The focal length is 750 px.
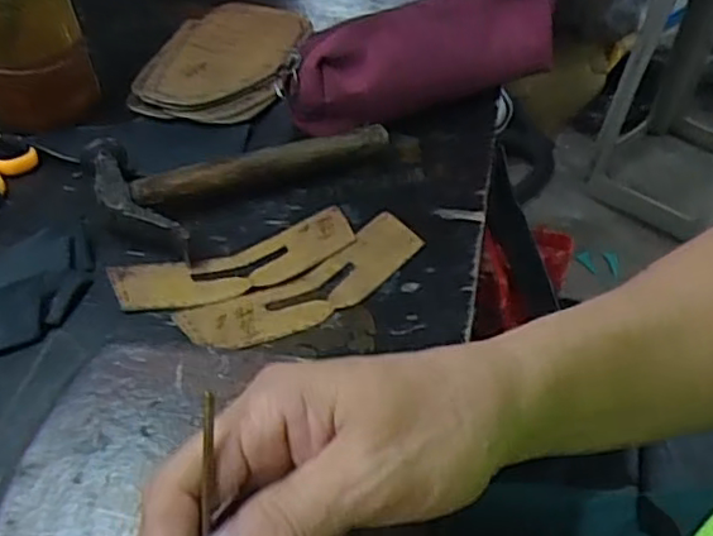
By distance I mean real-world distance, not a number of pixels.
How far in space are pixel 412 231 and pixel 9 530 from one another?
261 millimetres

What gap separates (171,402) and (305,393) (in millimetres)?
129

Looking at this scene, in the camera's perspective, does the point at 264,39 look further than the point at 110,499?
Yes

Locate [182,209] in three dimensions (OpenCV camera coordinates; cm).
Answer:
(-10.5, -3.5, 45.3)

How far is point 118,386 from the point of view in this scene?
0.347 m

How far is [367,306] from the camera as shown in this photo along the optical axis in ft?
1.324

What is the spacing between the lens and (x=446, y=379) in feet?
0.773

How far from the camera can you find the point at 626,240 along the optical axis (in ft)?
5.092

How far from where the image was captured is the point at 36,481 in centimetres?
30.8

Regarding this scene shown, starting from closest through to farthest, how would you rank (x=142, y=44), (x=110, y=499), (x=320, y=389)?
(x=320, y=389), (x=110, y=499), (x=142, y=44)

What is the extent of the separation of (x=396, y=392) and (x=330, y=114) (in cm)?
31.3

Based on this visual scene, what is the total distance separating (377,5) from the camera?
71.0cm

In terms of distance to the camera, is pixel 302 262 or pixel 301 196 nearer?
pixel 302 262

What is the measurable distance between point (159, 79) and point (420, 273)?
10.74 inches

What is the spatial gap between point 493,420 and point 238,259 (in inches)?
9.28

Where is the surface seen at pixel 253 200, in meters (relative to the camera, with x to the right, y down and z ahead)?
(-0.064, -0.042, 0.467)

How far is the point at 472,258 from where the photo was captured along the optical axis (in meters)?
0.428

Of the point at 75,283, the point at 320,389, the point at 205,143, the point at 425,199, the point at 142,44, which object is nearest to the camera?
the point at 320,389

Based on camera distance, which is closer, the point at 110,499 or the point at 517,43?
the point at 110,499

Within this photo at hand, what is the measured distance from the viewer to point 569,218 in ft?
5.199

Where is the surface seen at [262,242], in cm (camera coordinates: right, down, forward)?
(-5.5, -1.5, 44.2)

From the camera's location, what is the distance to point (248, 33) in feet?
2.056

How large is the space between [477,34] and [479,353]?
13.50 inches
